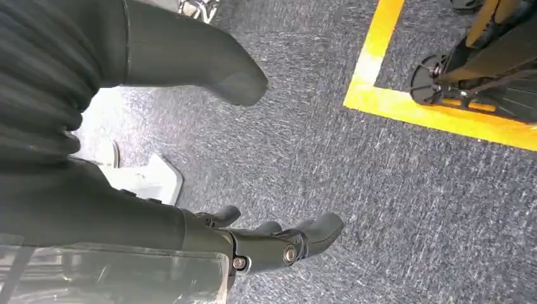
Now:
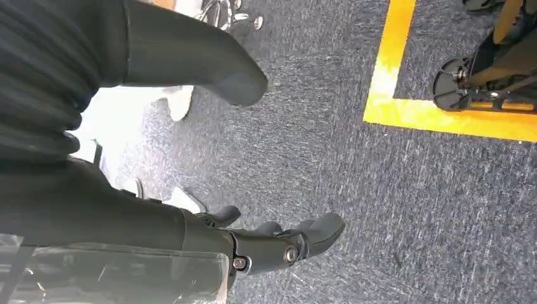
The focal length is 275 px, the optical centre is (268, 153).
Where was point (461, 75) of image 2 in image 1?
[437, 71]
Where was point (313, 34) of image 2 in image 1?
[305, 12]
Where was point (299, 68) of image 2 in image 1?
[288, 45]
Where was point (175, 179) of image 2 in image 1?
[154, 145]
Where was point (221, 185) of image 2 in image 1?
[199, 155]
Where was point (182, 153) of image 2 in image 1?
[163, 120]
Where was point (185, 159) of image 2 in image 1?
[165, 126]
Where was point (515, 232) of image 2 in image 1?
[461, 220]
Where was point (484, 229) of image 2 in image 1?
[437, 216]
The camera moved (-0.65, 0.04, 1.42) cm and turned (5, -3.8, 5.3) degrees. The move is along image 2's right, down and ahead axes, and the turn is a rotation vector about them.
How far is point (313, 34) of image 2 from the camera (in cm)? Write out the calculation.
Match in image 1: (305, 12)
Lens distortion: small
Corrected for the turn = (305, 12) rotated by (-5, 3.8, -5.3) degrees = (310, 36)
Disparity in x = 310 − 313 = -3 px, too small to triangulate
Depth ≈ 72.3 cm
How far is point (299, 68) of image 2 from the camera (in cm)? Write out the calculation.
Match in image 1: (288, 45)
Lens distortion: small
Corrected for the turn = (288, 45) rotated by (-5, 3.8, -5.3) degrees = (297, 69)
Disparity in x = 297 − 299 = -2 px, too small to triangulate
Depth ≈ 74.5 cm
